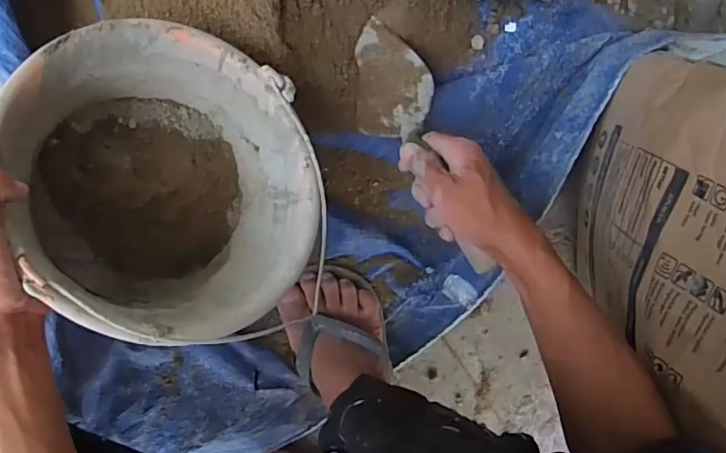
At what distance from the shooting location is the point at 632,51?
0.549 metres

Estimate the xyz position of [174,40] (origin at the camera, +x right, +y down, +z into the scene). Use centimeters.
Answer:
(-14.9, -14.8, 40.6)

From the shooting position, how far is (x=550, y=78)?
23.57 inches

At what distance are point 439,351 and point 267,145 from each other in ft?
1.158

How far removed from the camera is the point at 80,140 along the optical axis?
1.340 ft

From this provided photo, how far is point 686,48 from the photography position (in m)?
0.629

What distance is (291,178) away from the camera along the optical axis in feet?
1.487

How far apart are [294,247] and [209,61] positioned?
16.8 centimetres

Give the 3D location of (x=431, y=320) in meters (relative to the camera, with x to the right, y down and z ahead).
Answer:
(0.081, 0.110, 0.638)

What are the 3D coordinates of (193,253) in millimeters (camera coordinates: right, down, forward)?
(-150, 25, 479)

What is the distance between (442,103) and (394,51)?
0.294ft

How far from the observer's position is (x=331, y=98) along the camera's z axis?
1.698ft

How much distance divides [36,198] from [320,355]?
0.319 m

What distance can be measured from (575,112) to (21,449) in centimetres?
58.4

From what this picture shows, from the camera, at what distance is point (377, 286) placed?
61.9 cm

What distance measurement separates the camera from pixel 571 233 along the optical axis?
66.3 centimetres

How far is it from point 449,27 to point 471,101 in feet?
0.273

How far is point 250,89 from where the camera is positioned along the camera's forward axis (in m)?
0.445
